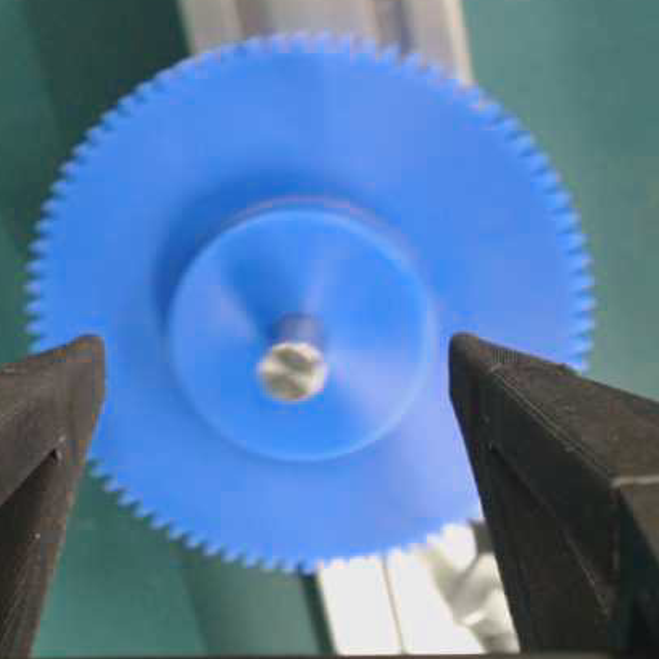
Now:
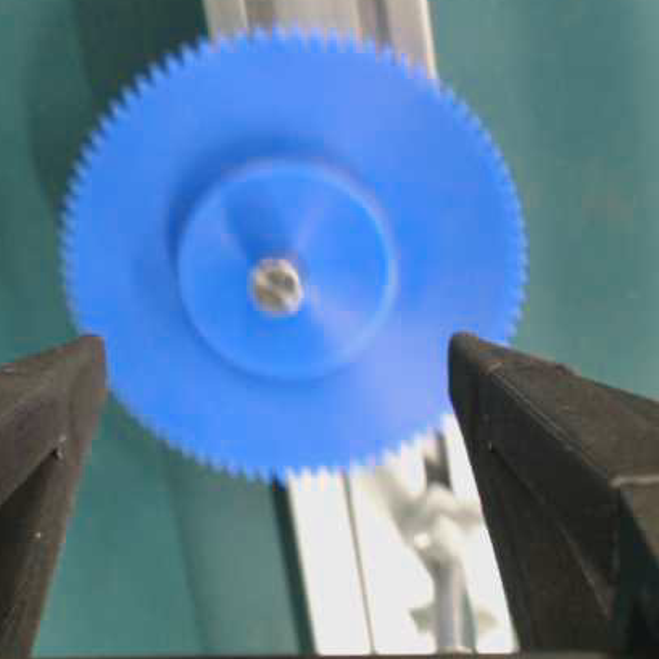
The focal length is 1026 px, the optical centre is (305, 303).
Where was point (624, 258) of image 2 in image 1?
out of view
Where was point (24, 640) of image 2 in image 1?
on the gripper
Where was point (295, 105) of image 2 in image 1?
[300, 132]
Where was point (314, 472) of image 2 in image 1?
[348, 560]
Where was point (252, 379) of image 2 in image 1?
[267, 461]
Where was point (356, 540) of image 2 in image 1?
[398, 618]
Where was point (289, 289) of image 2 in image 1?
[306, 370]
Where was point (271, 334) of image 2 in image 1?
[287, 411]
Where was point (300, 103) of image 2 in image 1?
[306, 130]
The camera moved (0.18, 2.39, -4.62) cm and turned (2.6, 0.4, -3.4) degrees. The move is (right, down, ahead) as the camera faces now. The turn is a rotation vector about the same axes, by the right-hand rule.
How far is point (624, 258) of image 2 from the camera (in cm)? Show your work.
In image 1: out of view, so can't triangulate
Depth by eye ≈ 31.3 cm
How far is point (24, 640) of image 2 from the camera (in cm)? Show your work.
In image 1: it moves with the camera, so can't triangulate
Depth by eye ≈ 13.4 cm
